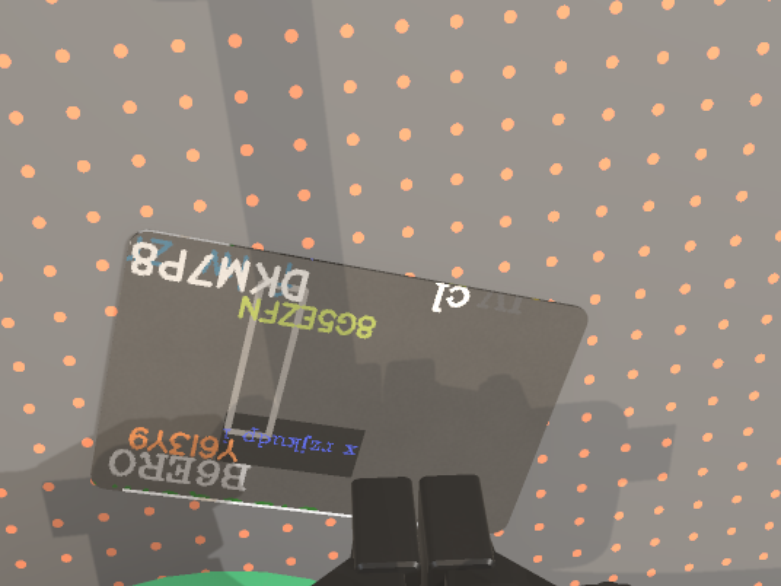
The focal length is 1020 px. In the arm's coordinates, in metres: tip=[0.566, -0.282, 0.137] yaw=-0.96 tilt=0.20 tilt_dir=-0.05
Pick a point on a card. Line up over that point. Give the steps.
Card: pixel (319, 379)
Going straight down, the gripper lands at: (368, 376)
Gap right in the picture ≈ -0.009 m
Gap up in the picture ≈ 0.000 m
Picture right, in the arm's axes = (cos(yaw), sin(yaw)) = (cos(-0.96), sin(-0.96)) = (0.574, -0.819)
Picture up, in the arm's axes = (-sin(yaw), cos(yaw)) = (0.819, 0.574)
Move = gap right × picture right + gap up × picture up = -0.009 × (0.574, -0.819) + 0.000 × (0.819, 0.574) = (-0.005, 0.007) m
New position = tip + move = (0.566, -0.282) + (-0.005, 0.007) = (0.561, -0.275) m
Length of the move = √((-0.005)² + 0.007²) = 0.009 m
Lined up to begin with (within 0.02 m)? 0.009 < 0.02, so yes
